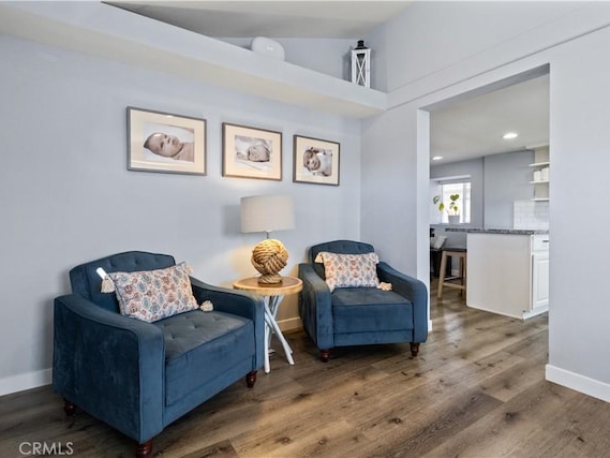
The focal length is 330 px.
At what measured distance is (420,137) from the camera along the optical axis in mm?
3028

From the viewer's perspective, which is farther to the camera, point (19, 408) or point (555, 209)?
point (555, 209)

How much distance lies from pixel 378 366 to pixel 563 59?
7.51 ft

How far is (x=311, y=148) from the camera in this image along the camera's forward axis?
126 inches

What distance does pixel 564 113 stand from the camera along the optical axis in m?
2.06

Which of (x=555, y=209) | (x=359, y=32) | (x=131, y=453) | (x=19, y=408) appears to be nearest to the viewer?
(x=131, y=453)

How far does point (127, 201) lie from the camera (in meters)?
2.29

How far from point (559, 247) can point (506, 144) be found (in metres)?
3.72

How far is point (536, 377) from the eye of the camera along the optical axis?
2.20 m

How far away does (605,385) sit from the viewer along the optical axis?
1918mm

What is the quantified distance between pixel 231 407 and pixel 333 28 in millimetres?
3243

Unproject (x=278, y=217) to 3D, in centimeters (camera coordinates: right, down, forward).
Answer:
(-20, -9, 241)

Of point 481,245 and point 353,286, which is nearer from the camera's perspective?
point 353,286

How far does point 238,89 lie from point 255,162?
1.99ft

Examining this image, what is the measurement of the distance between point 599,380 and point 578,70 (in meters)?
1.81

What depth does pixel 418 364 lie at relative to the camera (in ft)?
7.88

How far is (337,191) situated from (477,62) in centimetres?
157

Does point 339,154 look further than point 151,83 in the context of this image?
Yes

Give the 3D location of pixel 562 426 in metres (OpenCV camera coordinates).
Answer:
(1.29, 0.99, 1.69)

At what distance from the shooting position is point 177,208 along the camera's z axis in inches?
98.2

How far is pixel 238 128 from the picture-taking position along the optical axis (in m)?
2.75

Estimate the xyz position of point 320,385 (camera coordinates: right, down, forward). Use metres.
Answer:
(0.09, 0.98, 2.08)

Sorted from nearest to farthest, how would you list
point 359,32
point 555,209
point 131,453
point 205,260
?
point 131,453 → point 555,209 → point 205,260 → point 359,32
